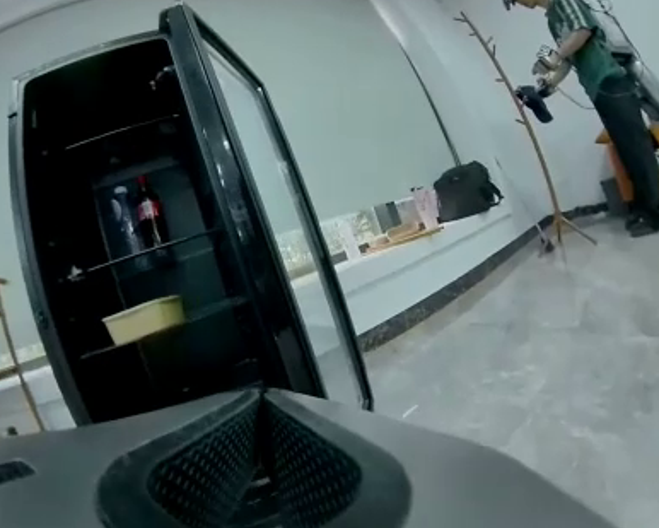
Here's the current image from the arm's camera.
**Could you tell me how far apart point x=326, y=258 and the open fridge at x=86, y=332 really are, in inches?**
23.0

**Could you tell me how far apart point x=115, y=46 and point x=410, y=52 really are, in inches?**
95.6

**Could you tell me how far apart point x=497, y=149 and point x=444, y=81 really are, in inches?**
27.0

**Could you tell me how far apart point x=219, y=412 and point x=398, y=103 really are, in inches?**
83.3

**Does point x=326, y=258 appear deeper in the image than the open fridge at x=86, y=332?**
Yes.

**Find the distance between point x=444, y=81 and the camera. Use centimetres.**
182.6

